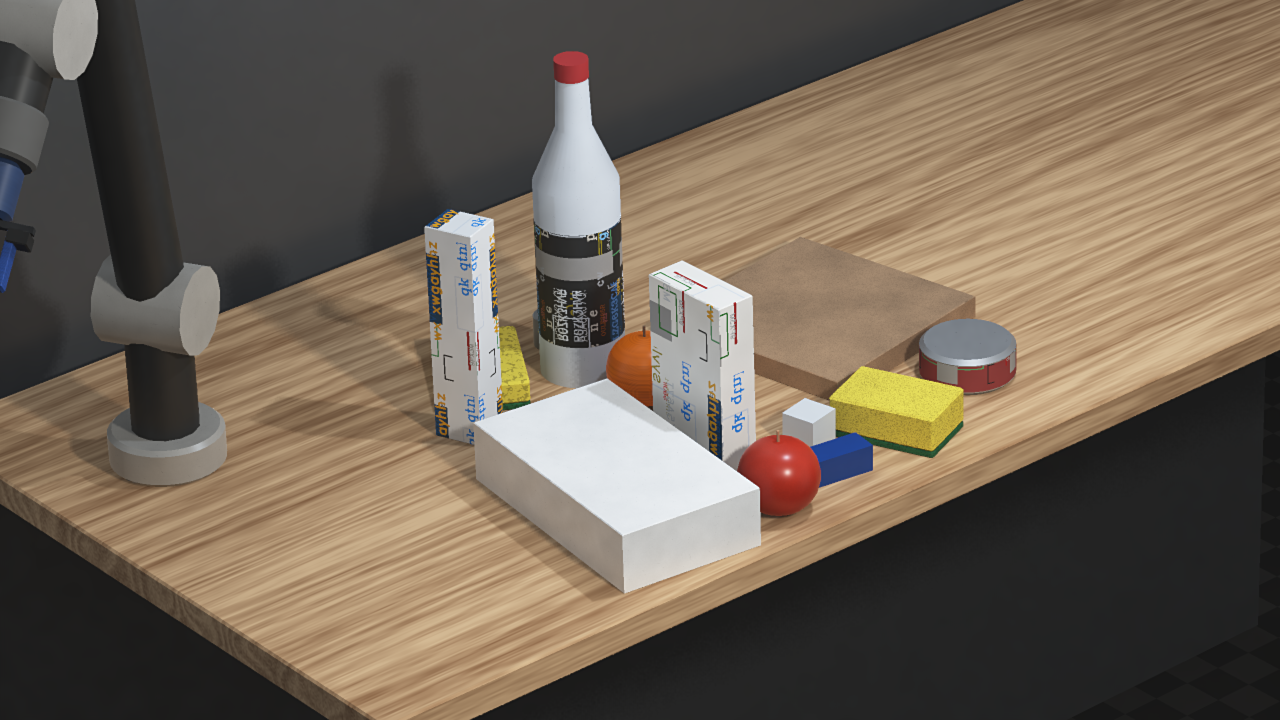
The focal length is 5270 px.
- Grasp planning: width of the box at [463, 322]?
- ~0.06 m
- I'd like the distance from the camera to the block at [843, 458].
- ~4.46 m
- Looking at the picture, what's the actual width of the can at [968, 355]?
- ~0.08 m
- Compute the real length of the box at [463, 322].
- ~0.21 m
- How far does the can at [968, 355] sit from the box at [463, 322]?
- ~0.45 m
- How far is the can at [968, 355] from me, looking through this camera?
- ~4.59 m
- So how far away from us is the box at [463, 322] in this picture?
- ~4.49 m
